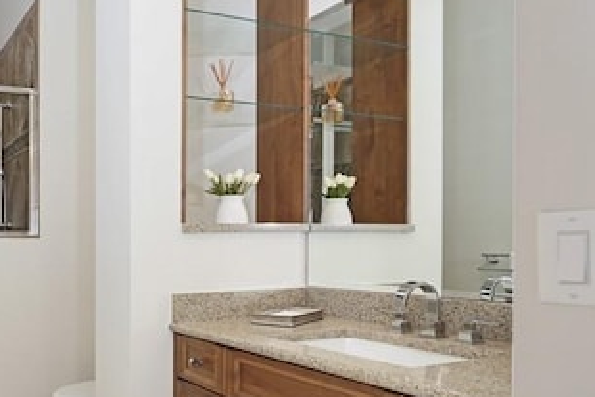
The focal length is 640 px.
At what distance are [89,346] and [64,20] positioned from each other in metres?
1.69

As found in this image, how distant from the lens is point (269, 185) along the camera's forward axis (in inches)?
103

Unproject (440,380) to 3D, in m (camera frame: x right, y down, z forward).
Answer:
(0.27, 0.36, 1.31)

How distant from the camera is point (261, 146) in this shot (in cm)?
266

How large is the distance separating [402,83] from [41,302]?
203cm

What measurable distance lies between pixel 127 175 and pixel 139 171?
0.13 feet

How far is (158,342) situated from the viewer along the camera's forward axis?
2064 millimetres

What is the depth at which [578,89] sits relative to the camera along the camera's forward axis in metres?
0.85

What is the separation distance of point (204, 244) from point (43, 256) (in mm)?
1349

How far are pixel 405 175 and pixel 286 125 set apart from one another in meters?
0.55

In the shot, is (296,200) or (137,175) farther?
(296,200)

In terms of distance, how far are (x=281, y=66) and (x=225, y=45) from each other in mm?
233

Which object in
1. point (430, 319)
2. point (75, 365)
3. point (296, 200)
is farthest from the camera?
point (75, 365)

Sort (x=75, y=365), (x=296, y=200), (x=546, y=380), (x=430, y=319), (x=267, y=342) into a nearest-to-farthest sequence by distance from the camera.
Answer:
(x=546, y=380) → (x=267, y=342) → (x=430, y=319) → (x=296, y=200) → (x=75, y=365)

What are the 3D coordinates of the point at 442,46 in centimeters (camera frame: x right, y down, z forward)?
(42, -45, 217)

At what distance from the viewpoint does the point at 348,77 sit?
8.23ft

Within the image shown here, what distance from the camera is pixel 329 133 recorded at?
2.52m

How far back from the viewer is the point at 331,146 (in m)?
2.51

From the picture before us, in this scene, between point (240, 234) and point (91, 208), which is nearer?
point (240, 234)

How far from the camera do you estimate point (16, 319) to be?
302cm

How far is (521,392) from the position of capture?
89 cm

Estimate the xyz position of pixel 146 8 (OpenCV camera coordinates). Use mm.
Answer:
(-497, -617, 2125)
